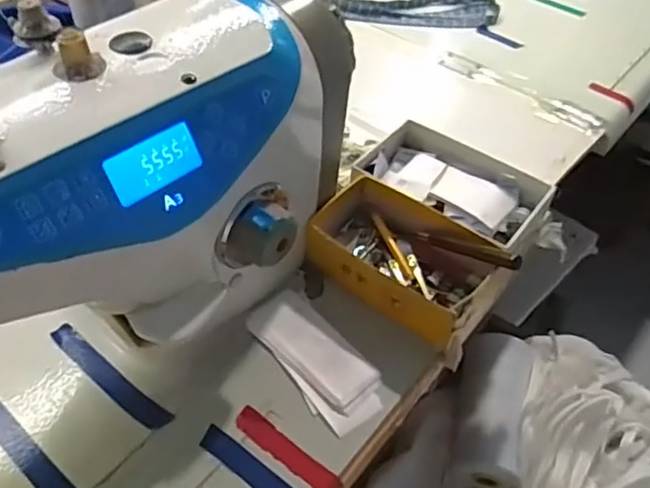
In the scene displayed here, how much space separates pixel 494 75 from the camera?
787mm

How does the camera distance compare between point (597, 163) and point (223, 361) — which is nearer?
point (223, 361)

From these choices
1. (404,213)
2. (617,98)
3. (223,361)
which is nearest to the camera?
(223,361)

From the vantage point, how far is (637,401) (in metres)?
0.67

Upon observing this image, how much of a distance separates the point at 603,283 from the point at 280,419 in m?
1.43

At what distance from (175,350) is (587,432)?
0.45 meters

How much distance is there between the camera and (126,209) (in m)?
0.31

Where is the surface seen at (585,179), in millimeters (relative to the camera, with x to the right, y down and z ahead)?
(720, -177, 1641)

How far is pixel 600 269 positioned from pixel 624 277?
6.9 cm

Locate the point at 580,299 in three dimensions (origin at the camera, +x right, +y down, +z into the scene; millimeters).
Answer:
(718, 155, 1668)

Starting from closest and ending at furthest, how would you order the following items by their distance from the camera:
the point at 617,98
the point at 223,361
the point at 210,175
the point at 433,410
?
the point at 210,175 < the point at 223,361 < the point at 433,410 < the point at 617,98

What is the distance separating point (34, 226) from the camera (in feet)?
0.93

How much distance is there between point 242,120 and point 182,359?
0.20 meters

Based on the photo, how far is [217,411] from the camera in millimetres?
427

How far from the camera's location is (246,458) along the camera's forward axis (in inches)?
15.91

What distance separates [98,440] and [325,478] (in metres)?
0.16

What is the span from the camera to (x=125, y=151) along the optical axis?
0.31m

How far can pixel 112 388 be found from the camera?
0.44 m

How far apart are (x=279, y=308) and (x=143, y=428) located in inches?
5.37

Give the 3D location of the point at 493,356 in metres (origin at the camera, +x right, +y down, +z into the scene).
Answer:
(0.194, 0.130, 0.686)

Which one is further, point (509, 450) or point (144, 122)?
point (509, 450)

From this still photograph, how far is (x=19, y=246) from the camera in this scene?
0.28 meters

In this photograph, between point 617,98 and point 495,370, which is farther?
point 617,98
